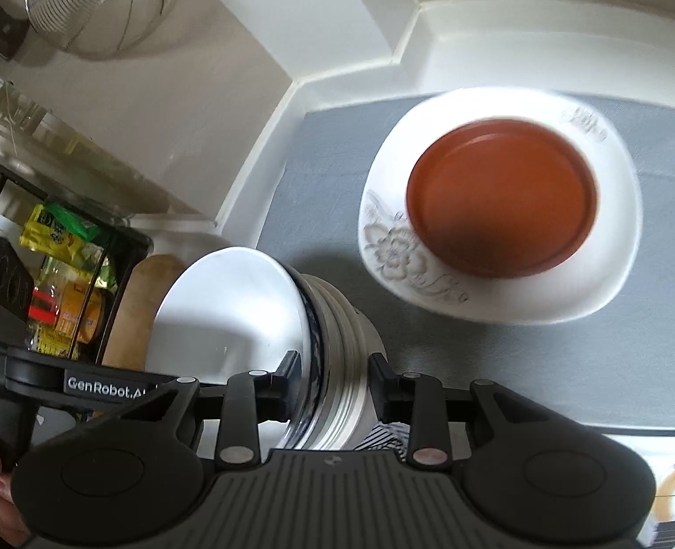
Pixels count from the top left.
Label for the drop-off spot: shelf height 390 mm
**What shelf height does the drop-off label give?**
The label gives a shelf height of 390 mm.

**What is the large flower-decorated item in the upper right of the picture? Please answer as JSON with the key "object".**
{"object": "plate"}

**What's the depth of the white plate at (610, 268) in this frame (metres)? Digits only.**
0.155

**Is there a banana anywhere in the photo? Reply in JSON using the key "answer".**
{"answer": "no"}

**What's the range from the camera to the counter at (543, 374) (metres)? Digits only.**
0.175

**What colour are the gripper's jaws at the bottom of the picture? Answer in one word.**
Black

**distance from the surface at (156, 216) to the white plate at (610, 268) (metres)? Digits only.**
0.498

